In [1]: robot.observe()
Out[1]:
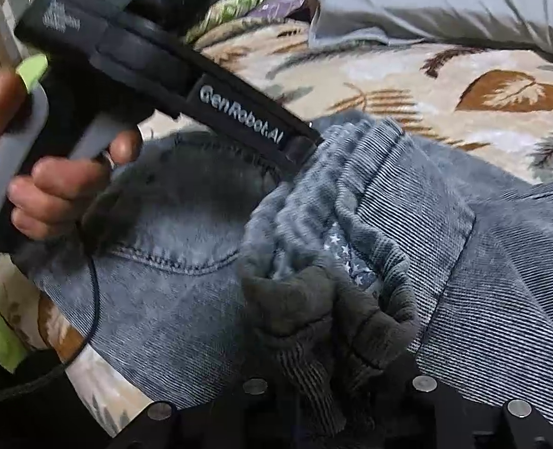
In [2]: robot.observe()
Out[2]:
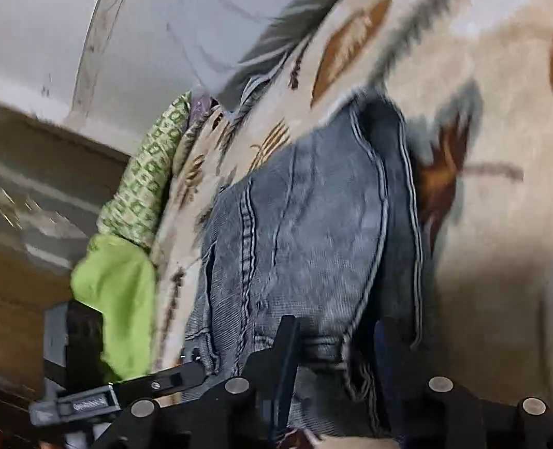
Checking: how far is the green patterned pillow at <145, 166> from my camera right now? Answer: 82.6 cm
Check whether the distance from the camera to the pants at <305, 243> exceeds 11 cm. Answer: yep
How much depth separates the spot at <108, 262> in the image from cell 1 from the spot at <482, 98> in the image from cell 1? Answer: 7.5 cm
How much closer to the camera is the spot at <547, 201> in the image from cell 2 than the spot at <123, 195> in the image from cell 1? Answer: 11.6 cm
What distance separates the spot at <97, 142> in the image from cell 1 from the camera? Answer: 12.0 cm
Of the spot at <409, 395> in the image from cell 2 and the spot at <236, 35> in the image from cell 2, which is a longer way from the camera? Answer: the spot at <236, 35> in the image from cell 2
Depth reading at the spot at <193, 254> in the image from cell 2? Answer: 52.1 cm
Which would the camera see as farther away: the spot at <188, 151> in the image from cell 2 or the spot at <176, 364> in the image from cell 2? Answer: the spot at <188, 151> in the image from cell 2
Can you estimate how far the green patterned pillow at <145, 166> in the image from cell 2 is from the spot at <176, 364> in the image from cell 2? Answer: 58.0 cm
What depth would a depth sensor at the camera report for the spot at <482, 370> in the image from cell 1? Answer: 9.2 cm
